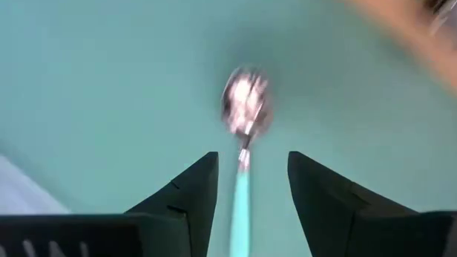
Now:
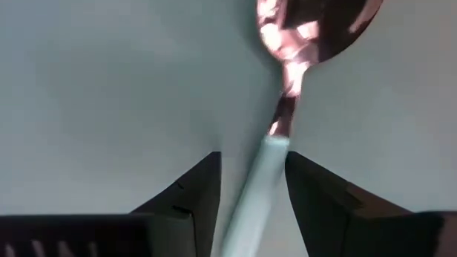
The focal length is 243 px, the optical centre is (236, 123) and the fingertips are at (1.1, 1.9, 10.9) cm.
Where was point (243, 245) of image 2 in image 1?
[237, 247]
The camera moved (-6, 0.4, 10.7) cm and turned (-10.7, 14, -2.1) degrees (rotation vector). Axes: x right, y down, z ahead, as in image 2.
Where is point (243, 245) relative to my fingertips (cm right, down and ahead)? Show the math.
In image 1: (237, 247)
Lens distortion: small
With the camera's turn undone = (237, 247) rotated by (10.7, -14, 2.1) degrees = (175, 196)
Parallax in x = 175 - 243 = -68 px
Pixels from centre = 175 - 236 = -61 px
Depth = (focal length * move right - pixels from centre * move ahead) / parallax = (243 * (-6) - (-61) * 10.7) / (-68) = (-1458 - (-652.7)) / (-68) = -805.3 / (-68) = 11.8 cm
Right of the camera = (x - centre x) * depth / focal length = (243 - 236) * 11.8 / 243 = 0.3 cm
Down from the camera = (y - centre y) * depth / focal length = (245 - 123) * 11.8 / 243 = 5.9 cm
Offset = (right, down, depth) - fingertips = (0.3, 5.9, 11.8) - (1.1, 1.9, 10.9) = (-0.8, 4.0, 0.9) cm
Would closing now pinch that exact spot? no
